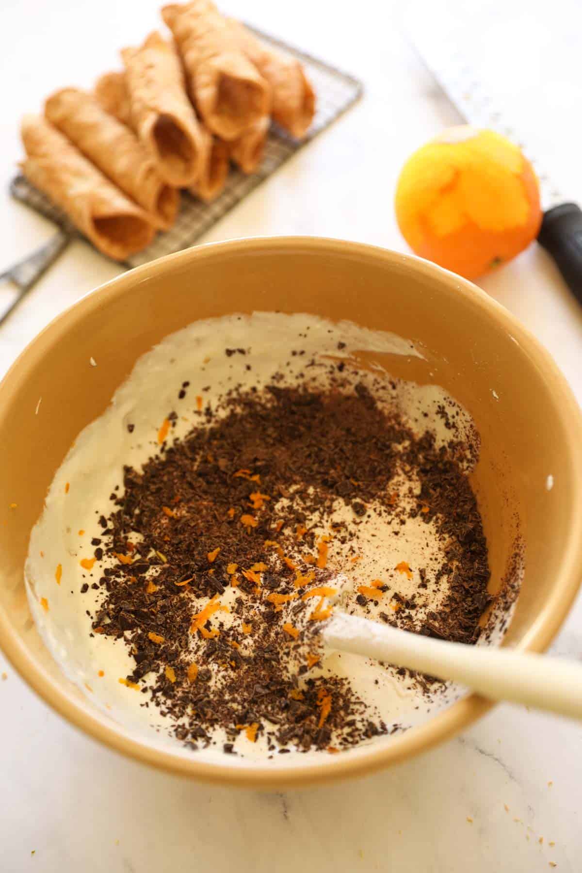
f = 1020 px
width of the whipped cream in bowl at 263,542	197 millimeters
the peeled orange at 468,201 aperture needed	69 millimeters
